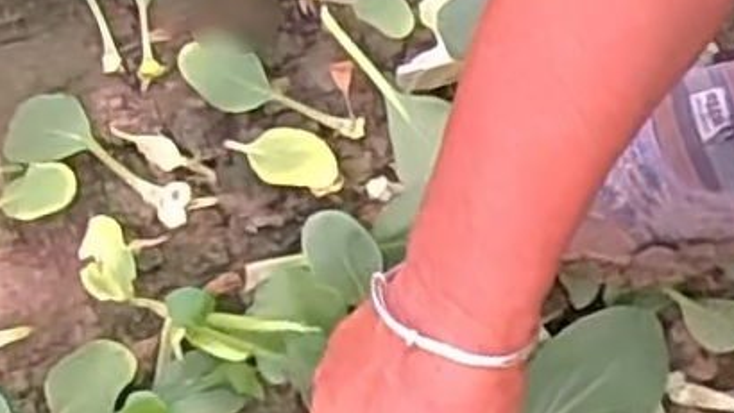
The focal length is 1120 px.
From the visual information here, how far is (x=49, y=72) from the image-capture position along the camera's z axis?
22.81 inches

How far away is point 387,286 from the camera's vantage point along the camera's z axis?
44.4 cm

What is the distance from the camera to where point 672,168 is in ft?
1.720

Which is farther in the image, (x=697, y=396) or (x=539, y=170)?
(x=697, y=396)

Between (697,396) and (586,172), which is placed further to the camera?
(697,396)

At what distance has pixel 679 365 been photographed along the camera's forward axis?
0.550 m

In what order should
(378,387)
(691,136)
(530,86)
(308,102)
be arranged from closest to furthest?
(530,86)
(378,387)
(691,136)
(308,102)

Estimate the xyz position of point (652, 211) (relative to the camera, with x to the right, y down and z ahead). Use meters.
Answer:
(0.129, 0.002, 0.526)

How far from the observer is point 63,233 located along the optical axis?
550mm

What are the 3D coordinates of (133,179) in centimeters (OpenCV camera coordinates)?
(-11.8, -1.3, 55.7)

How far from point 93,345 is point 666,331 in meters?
0.274

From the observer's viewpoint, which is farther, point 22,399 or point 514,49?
point 22,399

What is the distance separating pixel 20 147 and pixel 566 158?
0.287m

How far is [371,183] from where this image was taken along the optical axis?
57.0 cm

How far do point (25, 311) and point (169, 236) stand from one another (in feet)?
0.258

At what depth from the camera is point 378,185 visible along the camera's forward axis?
57.0 centimetres

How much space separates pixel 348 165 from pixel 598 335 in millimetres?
145

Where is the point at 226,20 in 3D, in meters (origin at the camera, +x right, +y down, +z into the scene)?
(-0.075, -0.099, 0.588)

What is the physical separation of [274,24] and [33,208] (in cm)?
16.1

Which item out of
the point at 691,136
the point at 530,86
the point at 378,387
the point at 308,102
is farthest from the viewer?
the point at 308,102

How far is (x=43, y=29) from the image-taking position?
0.591 meters

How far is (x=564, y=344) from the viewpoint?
529 mm

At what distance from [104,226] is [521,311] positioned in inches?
8.47
